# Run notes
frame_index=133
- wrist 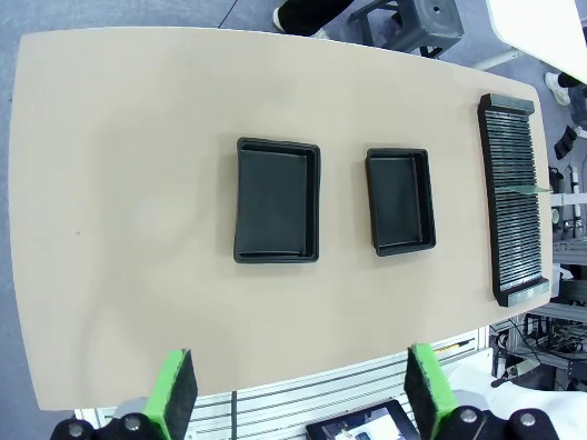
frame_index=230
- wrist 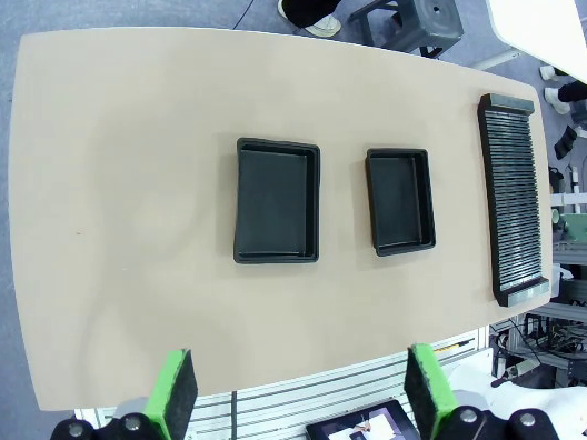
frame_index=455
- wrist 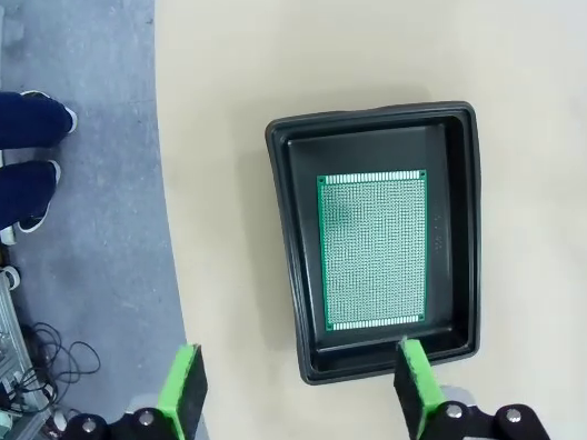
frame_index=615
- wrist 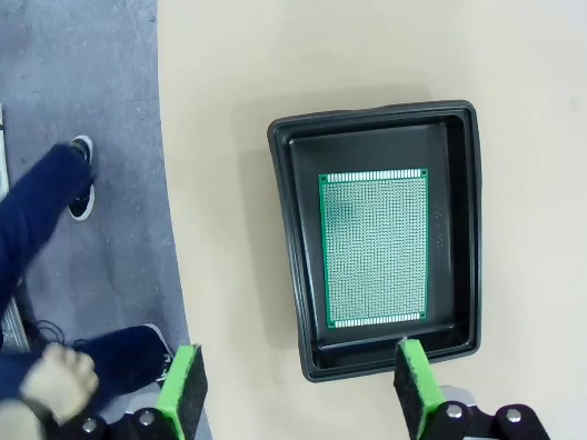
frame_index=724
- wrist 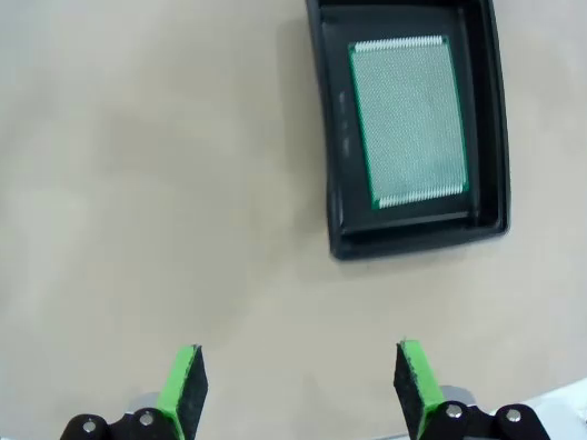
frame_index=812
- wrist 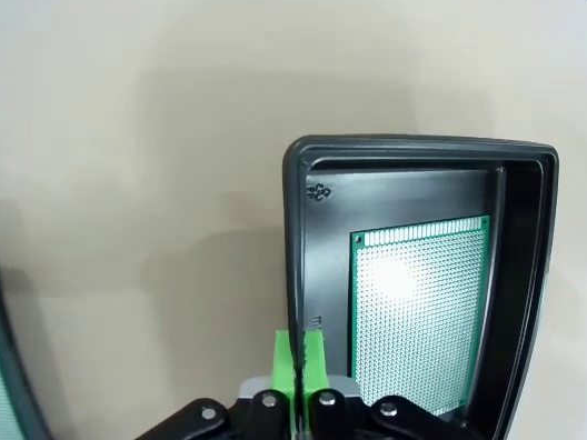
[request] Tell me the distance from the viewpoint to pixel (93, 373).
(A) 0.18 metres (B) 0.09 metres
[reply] (A)
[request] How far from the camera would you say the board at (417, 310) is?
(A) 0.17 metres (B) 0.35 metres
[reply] (A)
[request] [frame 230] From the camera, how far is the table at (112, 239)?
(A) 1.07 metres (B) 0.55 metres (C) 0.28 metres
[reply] (B)
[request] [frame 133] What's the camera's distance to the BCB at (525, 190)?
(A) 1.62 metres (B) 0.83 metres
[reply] (B)
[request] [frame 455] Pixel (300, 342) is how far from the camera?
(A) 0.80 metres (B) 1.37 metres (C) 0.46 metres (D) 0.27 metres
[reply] (D)
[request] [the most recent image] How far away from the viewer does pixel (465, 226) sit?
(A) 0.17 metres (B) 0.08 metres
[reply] (A)
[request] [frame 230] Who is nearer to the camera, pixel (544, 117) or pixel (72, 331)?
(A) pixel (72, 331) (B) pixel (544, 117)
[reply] (A)
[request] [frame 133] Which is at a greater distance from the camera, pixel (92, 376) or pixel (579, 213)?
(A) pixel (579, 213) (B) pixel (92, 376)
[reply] (A)
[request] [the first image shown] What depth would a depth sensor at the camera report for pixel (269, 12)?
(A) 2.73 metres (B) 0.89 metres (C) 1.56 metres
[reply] (C)
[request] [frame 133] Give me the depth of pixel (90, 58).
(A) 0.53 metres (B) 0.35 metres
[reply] (A)
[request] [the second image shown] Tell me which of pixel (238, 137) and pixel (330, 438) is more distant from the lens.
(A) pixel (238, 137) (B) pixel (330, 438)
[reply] (B)
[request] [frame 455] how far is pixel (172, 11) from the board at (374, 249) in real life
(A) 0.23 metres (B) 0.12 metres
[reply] (A)
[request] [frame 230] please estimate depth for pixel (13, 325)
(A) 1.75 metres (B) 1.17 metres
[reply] (B)
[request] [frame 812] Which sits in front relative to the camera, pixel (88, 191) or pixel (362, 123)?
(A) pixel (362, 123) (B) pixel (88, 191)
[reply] (B)
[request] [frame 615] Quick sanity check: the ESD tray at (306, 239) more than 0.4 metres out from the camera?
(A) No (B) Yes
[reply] (A)
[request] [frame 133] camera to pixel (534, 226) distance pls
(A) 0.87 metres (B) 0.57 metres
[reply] (A)
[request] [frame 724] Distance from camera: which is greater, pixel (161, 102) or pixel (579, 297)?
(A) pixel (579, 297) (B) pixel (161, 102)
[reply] (A)
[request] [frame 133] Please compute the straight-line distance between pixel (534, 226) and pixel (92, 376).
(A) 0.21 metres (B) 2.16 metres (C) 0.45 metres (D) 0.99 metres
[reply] (D)
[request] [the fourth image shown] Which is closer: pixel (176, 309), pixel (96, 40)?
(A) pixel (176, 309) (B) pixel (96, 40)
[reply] (B)
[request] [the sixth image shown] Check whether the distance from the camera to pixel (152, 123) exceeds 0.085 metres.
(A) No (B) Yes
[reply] (B)
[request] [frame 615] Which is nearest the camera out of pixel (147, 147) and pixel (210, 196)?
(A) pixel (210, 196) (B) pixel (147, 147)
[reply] (A)
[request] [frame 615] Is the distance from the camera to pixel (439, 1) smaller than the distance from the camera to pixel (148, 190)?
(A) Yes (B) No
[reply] (A)
